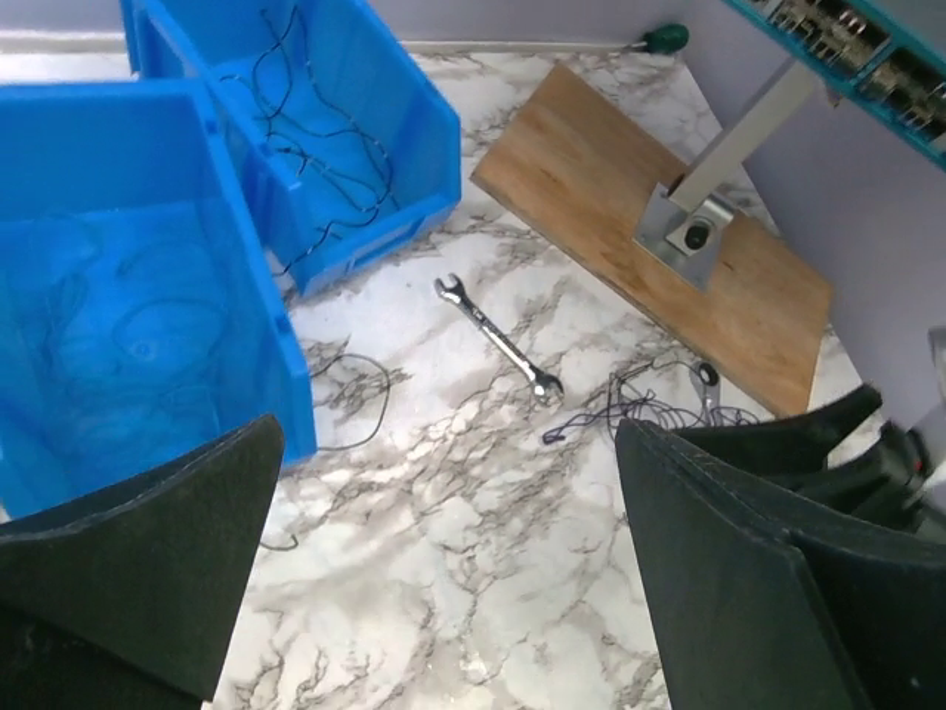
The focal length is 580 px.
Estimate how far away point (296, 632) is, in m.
0.373
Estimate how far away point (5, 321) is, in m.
0.335
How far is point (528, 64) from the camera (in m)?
0.657
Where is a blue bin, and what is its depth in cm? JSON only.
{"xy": [150, 340], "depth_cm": 39.2}
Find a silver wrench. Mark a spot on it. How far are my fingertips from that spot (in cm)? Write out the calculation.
Where the fingertips would meet: at (452, 435), depth ≈ 14.9 cm
Silver wrench: at (547, 383), depth ≈ 51.3 cm
Ahead = object depth - fingertip depth = 51.3 - 14.9 = 36.4 cm
Right of the fingertips ≈ 6.9 cm
Down from the fingertips ≈ 0.0 cm
Distance = sqrt(ahead^2 + right^2 + down^2) = sqrt(36.4^2 + 6.9^2 + 0.0^2) = 37.0 cm
